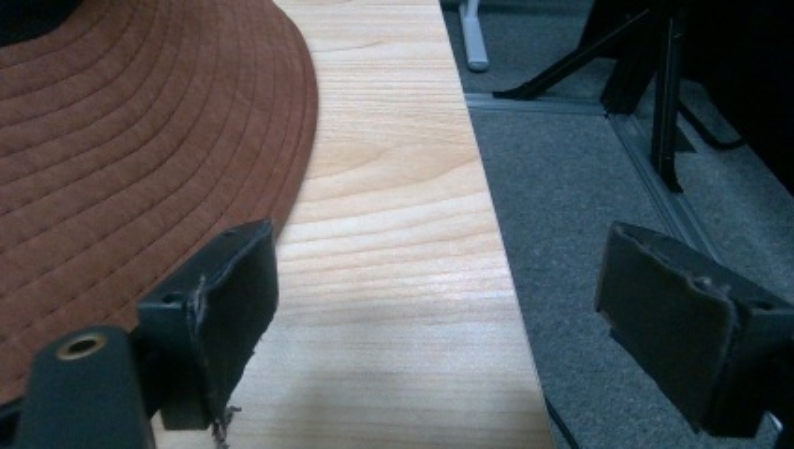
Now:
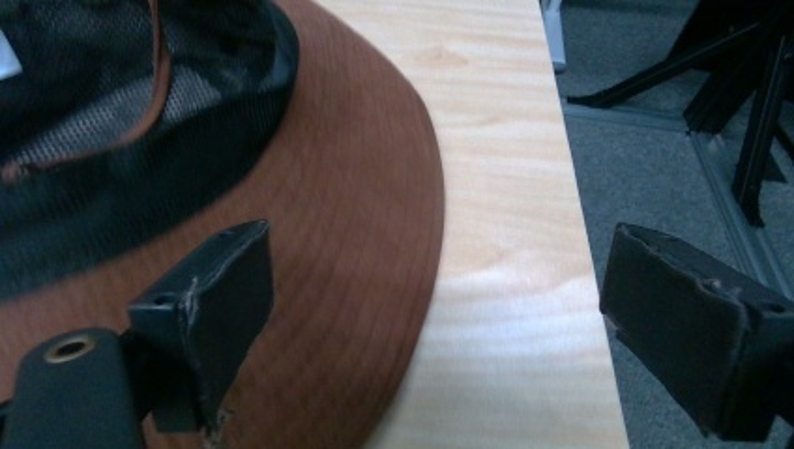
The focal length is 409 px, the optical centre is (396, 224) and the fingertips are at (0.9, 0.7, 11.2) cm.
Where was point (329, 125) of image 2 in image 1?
[174, 31]
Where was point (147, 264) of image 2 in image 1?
out of view
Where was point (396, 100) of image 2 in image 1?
[262, 19]
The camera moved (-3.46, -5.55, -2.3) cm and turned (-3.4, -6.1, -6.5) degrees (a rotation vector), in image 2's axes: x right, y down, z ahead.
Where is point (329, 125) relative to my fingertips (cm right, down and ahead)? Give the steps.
Same point in image 1: (174, 31)
Lens distortion: small
Without the rotation = (174, 31) rotated by (3.4, 6.1, 6.5) degrees = (245, -11)
Shift in y = -11 - 125 = -136 px
Pixels from centre = -11 - 224 = -235 px
Depth = (focal length * move down - pixels from centre * move ahead) / shift = (409 * (-5.55) - (-235) * (-2.3)) / (-136) = (-2269.95 - 540.5) / (-136) = -2810.45 / (-136) = 20.7 cm
Right of the camera = (x - centre x) * depth / focal length = (329 - 396) * 20.7 / 409 = -3.4 cm
Down from the camera = (y - centre y) * depth / focal length = (125 - 224) * 20.7 / 409 = -5.0 cm
Offset = (right, down, depth) - fingertips = (-3.4, -5.0, 20.7) - (0.9, 0.7, 11.2) = (-4.3, -5.7, 9.5) cm
Between the fingers? no
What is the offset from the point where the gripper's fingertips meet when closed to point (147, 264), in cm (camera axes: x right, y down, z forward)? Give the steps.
Same point in image 1: out of view, so can't triangulate
Depth by eye: about 17.2 cm
Right of the camera = (x - centre x) * depth / focal length = (147 - 396) * 17.2 / 409 = -10.5 cm
Down from the camera = (y - centre y) * depth / focal length = (264 - 224) * 17.2 / 409 = 1.7 cm
Offset = (right, down, depth) - fingertips = (-10.5, 1.7, 17.2) - (0.9, 0.7, 11.2) = (-11.4, 1.0, 6.0) cm
Between the fingers? no
